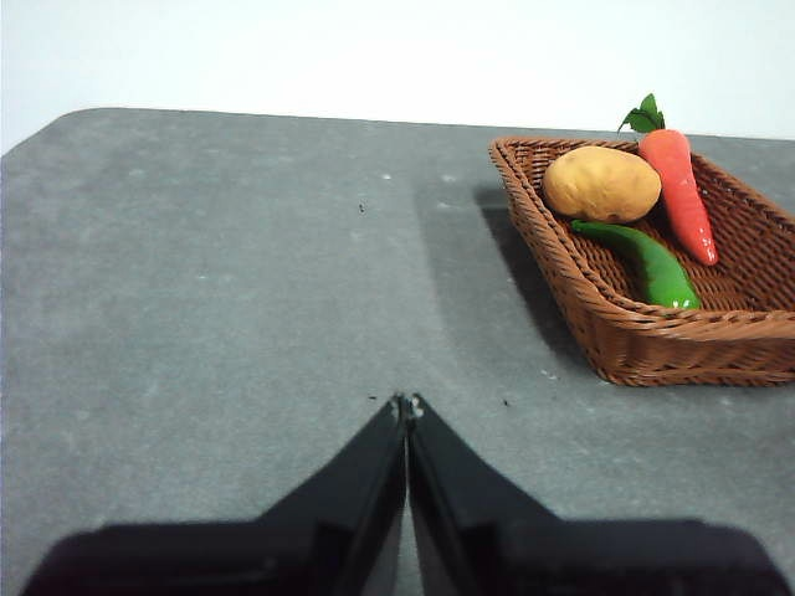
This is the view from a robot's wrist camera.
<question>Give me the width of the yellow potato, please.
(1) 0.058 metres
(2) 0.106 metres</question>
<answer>1</answer>
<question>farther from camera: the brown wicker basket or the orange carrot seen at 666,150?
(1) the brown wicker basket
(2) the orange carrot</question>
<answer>2</answer>
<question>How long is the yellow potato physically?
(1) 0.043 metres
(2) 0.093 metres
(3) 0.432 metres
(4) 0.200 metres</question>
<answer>2</answer>
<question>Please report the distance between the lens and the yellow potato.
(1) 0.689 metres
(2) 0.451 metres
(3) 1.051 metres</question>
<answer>2</answer>
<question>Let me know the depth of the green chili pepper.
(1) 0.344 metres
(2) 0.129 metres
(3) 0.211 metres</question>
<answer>1</answer>
